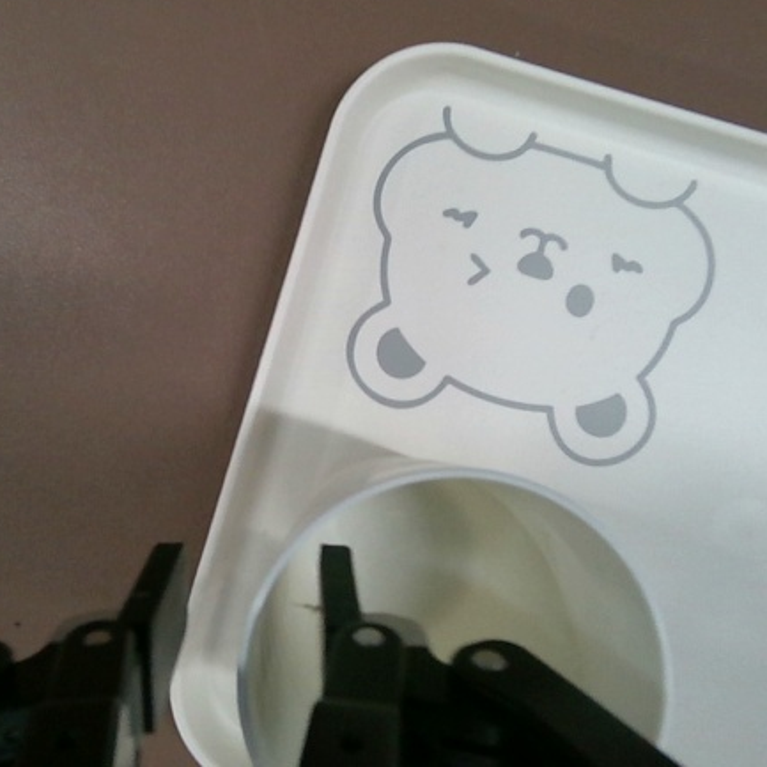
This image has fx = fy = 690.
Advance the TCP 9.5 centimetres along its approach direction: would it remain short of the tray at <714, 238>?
no

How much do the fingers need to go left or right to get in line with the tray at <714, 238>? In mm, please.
135 right

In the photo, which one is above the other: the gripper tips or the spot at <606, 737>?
the gripper tips

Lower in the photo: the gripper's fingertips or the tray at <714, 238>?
the gripper's fingertips

